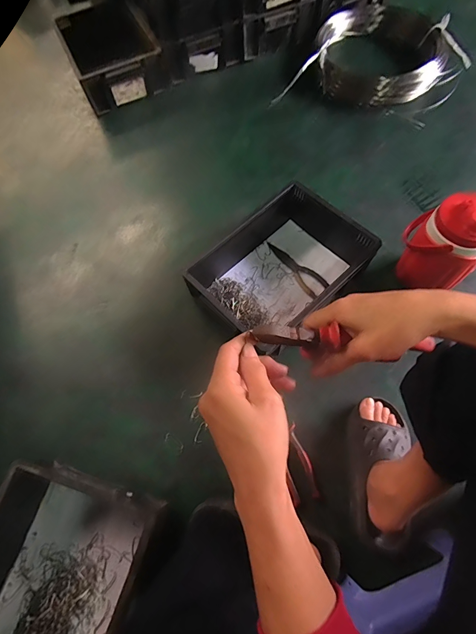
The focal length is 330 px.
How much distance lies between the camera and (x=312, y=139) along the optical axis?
919 mm

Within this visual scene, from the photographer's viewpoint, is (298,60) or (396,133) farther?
(298,60)

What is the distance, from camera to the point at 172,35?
3.155ft

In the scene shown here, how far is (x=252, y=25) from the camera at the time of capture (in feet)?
3.355

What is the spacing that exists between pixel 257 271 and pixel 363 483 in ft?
1.564

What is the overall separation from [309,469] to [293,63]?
1.249 meters

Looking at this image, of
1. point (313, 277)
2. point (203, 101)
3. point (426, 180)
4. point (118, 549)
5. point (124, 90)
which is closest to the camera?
point (118, 549)

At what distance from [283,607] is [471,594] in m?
0.269

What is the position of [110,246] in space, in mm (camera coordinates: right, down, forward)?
(-317, -174, 838)

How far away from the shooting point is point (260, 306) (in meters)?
0.744

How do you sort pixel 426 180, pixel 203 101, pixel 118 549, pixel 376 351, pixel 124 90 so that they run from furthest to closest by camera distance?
pixel 203 101
pixel 124 90
pixel 426 180
pixel 118 549
pixel 376 351

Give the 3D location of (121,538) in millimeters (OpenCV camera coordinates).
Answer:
(-204, 389, 573)

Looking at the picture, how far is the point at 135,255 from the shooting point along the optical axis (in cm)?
82.5

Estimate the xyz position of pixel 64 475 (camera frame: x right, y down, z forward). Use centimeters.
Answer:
(-27.2, 24.9, 51.6)

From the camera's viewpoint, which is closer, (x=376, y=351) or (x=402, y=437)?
(x=376, y=351)

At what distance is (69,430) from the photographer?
65.4 cm

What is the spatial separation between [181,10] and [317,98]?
16.82 inches

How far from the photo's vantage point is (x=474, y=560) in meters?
0.355

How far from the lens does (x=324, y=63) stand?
101.4 cm

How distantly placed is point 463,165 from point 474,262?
45.1cm

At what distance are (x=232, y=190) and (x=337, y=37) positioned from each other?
0.659m

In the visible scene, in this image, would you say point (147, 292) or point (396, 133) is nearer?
point (147, 292)

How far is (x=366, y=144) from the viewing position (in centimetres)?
92.4
